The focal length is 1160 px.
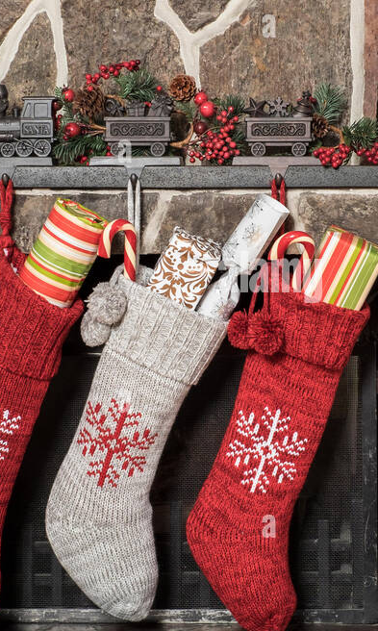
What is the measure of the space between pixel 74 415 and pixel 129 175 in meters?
0.43

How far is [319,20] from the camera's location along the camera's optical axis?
6.64 feet

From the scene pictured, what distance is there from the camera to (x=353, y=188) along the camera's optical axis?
187 cm

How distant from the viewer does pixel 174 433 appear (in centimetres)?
202

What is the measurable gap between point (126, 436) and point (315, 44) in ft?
2.48

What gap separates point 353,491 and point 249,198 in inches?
20.9

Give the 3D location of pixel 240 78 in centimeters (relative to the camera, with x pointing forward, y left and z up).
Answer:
(204, -9, 42)

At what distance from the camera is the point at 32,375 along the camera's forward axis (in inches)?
73.3

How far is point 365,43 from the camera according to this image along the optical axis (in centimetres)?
201

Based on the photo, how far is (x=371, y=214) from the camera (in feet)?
6.12

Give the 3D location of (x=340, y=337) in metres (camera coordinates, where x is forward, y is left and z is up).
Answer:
(1.79, -0.24, -0.03)

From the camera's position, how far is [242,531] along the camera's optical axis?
1.85 metres

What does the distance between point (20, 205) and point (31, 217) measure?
1.1 inches

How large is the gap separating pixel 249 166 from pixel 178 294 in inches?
10.2

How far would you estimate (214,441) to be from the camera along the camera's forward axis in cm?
202

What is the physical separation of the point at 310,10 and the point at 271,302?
22.0 inches

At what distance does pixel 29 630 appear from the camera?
2.00 metres

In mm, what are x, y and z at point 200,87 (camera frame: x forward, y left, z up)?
(2049, -21, 402)
